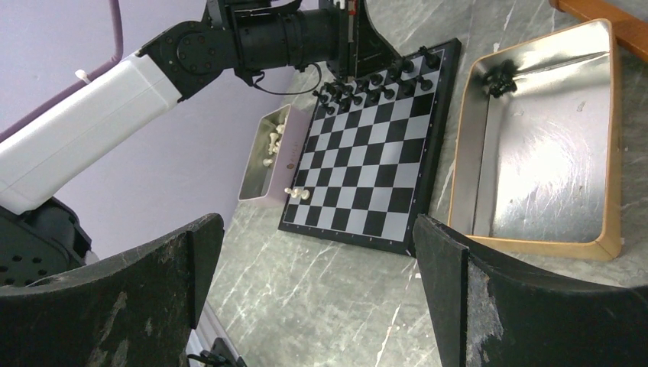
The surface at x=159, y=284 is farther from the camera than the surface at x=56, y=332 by 3.5 cm.
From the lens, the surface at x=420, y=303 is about 34.9 cm away.
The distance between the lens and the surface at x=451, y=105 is 41.1 cm.
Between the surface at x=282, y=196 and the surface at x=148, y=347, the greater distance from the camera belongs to the surface at x=282, y=196.
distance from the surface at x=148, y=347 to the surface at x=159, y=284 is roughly 1.7 cm
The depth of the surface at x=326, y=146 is 55.1 cm.
